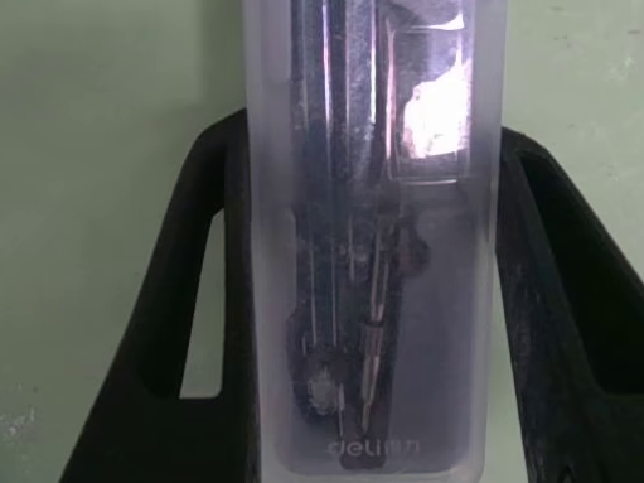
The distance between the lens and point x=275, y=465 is 15 cm.
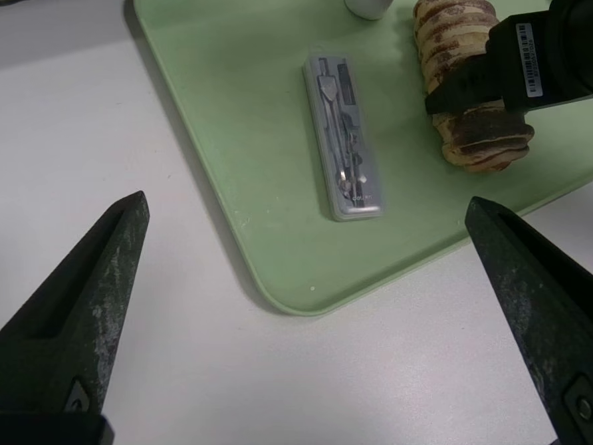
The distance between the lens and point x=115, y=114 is 27 cm.
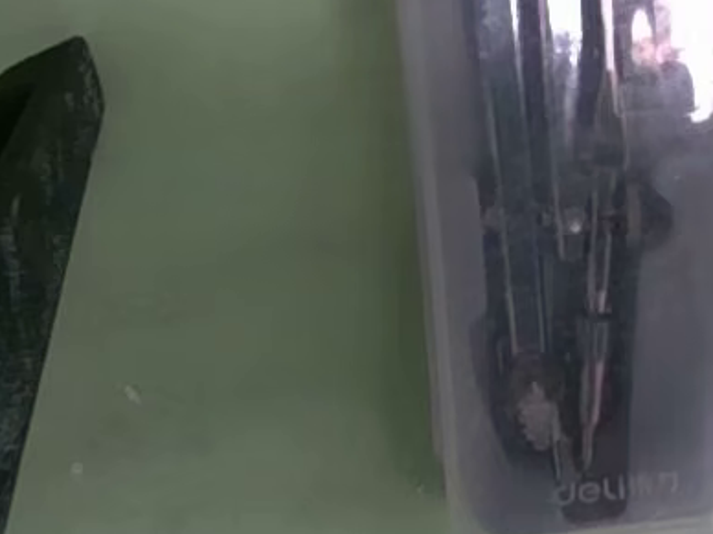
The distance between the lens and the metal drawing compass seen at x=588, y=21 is 11 cm.
